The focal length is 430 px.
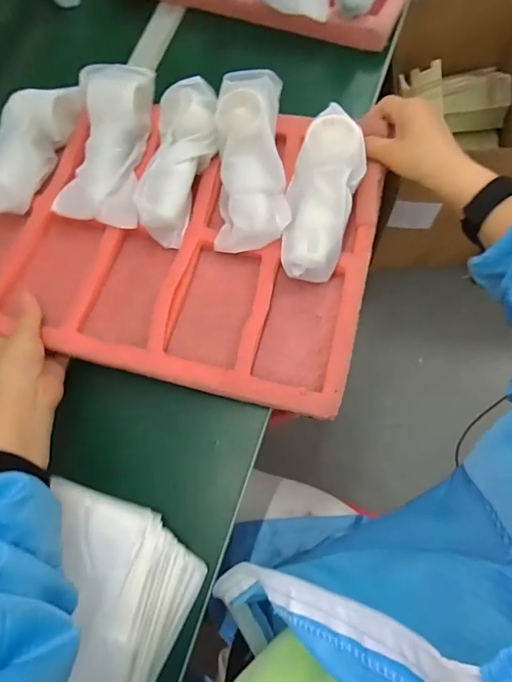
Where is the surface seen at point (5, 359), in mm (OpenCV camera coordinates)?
(-219, 16, 379)

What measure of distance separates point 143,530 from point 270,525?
0.737 feet

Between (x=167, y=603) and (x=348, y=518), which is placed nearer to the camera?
(x=167, y=603)

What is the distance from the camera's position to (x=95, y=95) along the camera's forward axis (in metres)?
0.489

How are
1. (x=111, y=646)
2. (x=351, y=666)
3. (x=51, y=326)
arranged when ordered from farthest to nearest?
1. (x=51, y=326)
2. (x=111, y=646)
3. (x=351, y=666)

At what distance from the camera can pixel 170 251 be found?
48.1cm

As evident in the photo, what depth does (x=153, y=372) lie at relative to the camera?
0.429m

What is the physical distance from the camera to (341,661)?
20.8 centimetres

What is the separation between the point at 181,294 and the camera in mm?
462

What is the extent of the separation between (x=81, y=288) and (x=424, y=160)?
37.6cm

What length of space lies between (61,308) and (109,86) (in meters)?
0.259

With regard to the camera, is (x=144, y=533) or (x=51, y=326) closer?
(x=144, y=533)

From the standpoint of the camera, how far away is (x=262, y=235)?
454 millimetres

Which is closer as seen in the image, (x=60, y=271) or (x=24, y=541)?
(x=24, y=541)

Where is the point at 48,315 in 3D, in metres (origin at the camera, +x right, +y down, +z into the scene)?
(-0.211, -0.026, 0.439)

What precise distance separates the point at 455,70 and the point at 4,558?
3.965 feet

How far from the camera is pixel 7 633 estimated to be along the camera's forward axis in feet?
0.834

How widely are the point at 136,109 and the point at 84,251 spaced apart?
0.173 m

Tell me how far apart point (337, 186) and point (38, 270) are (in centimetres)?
33.2

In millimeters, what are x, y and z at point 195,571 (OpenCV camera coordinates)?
(-55, 212, 398)

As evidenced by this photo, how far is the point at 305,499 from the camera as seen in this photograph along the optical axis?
0.603m

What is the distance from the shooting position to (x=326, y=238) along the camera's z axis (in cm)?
43.5

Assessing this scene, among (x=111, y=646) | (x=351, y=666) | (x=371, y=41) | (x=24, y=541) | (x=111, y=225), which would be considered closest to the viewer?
(x=351, y=666)
